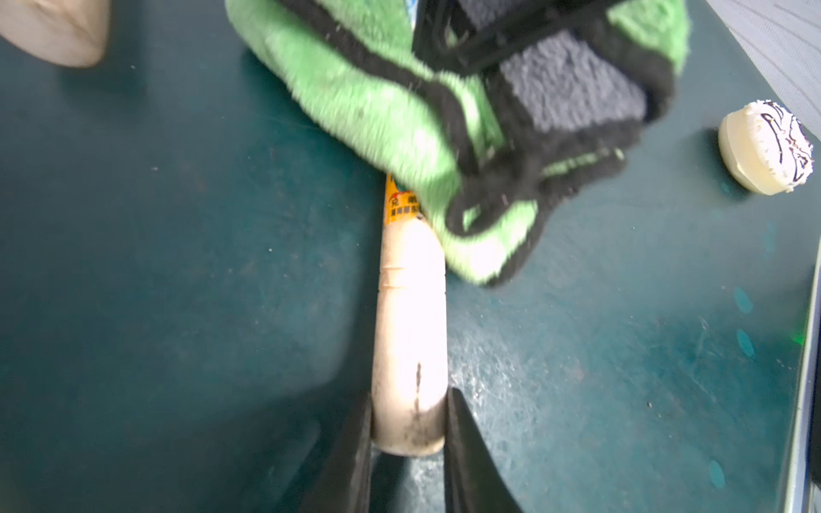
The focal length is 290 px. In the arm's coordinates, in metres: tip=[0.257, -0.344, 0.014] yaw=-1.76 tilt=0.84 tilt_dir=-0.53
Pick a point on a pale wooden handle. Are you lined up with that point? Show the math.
Pale wooden handle: at (411, 320)
Going straight down, the gripper lands at: (407, 412)
Gap right in the image ≈ -0.005 m
Gap up in the image ≈ 0.027 m
Image right, in the arm's axes = (cos(yaw), sin(yaw)) = (cos(-1.76), sin(-1.76)) = (-0.188, -0.982)
Image up, in the arm's axes = (-sin(yaw), cos(yaw)) = (0.982, -0.188)
Move = gap right × image right + gap up × image up = -0.005 × (-0.188, -0.982) + 0.027 × (0.982, -0.188) = (0.027, 0.000) m
Goal = tip + move = (0.257, -0.344) + (0.027, 0.000) = (0.284, -0.344) m
Length of the move = √(0.027² + 0.000²) = 0.027 m
Lined up (within 0.02 m)? 0.027 ≥ 0.02, so no
